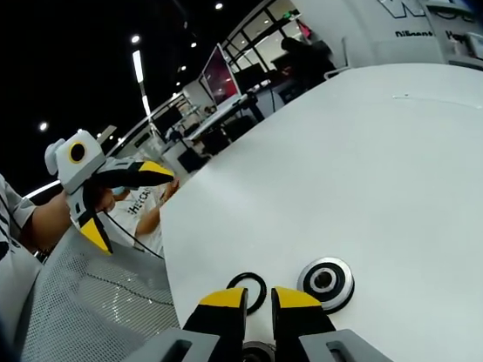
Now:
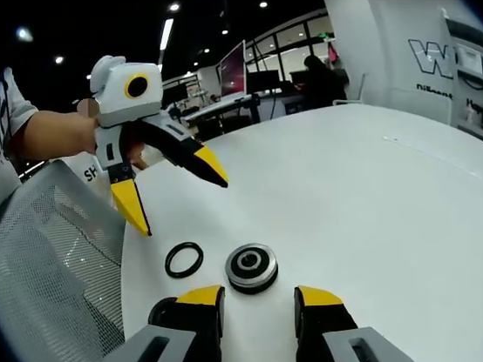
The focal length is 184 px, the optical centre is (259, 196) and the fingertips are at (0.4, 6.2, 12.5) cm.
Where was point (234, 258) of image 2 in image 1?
[306, 281]
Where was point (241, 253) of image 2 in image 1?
[312, 273]
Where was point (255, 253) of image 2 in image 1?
[328, 270]
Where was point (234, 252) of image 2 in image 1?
[303, 273]
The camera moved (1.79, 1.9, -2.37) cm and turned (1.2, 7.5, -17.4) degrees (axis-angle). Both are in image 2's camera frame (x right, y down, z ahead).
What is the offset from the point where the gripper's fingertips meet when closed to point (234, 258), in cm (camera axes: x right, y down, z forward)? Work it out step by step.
In image 1: (306, 281)
Lens distortion: too large to triangulate
Depth by eye ≈ 14.6 cm
Right of the camera ≈ -2.0 cm
Down from the camera ≈ 5.2 cm
From the fingertips = (right, down, depth) − fingertips = (-2.0, 5.2, 14.6) − (0.4, 6.2, 12.5) = (-2.4, -1.0, 2.1) cm
Between the fingers? no
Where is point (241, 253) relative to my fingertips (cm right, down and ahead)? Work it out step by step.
In image 1: (312, 273)
Lens distortion: too large to triangulate
Depth by eye ≈ 15.0 cm
Right of the camera ≈ -1.5 cm
Down from the camera ≈ 4.9 cm
From the fingertips = (right, down, depth) − fingertips = (-1.5, 4.9, 15.0) − (0.4, 6.2, 12.5) = (-1.9, -1.3, 2.5) cm
Between the fingers? no
